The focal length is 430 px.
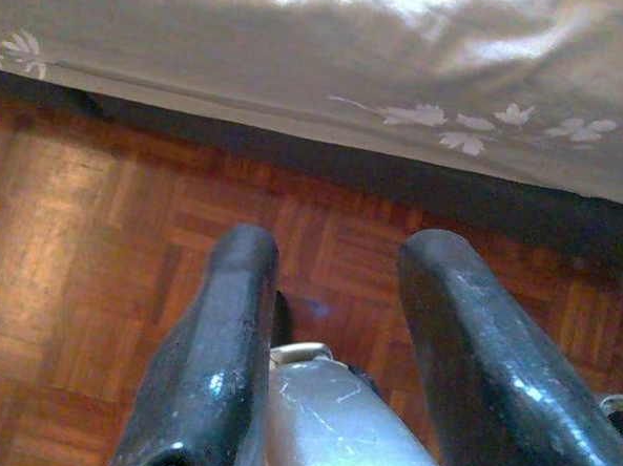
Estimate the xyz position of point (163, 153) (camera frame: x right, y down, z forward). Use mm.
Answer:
(-232, -123, 652)

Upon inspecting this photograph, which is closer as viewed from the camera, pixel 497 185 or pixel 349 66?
pixel 349 66

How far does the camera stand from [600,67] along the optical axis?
0.896 feet

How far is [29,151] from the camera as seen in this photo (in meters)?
0.640

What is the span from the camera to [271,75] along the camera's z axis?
1.134ft

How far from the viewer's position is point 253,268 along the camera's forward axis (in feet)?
0.252

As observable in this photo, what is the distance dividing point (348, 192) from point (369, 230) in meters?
0.069

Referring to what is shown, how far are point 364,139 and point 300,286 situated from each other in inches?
12.16

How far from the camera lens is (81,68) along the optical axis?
16.19 inches

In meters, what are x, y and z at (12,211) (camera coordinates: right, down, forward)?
(-0.458, -0.033, 0.634)

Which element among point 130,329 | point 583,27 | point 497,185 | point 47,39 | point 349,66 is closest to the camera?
point 583,27

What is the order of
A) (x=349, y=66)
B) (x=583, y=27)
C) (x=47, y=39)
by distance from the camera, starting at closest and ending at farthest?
(x=583, y=27) < (x=349, y=66) < (x=47, y=39)

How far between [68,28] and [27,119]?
37.3 centimetres

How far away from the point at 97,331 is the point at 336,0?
1.888 ft

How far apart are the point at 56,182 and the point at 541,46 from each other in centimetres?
65.9

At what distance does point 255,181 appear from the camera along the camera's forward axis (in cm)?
66.1

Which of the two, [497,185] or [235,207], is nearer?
[497,185]

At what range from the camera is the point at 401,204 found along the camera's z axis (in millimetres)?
671

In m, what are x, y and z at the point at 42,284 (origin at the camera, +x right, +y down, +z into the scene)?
(-0.406, 0.079, 0.628)

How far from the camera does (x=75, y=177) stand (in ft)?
2.107

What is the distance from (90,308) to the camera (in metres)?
0.629

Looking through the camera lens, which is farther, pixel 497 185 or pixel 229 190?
pixel 229 190

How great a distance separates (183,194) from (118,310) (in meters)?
0.200
